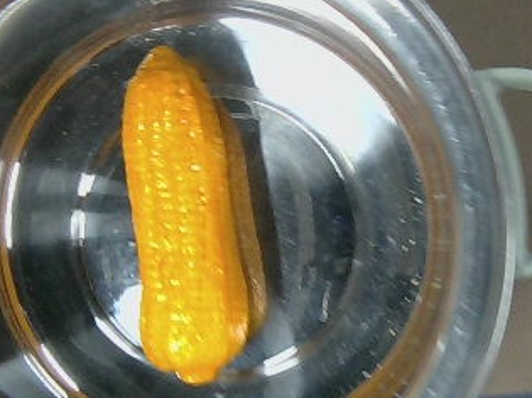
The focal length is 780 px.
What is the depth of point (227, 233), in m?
0.324
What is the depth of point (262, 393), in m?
0.357
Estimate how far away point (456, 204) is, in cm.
26.6
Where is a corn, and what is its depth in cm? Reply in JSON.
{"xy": [201, 270], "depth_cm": 31.4}
